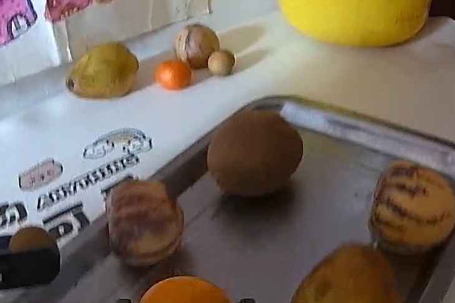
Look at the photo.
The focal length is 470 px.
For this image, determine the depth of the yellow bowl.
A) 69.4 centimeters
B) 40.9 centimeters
B)
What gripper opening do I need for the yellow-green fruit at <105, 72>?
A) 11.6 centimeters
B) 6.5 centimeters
B)
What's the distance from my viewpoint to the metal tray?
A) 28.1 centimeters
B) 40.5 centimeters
A)
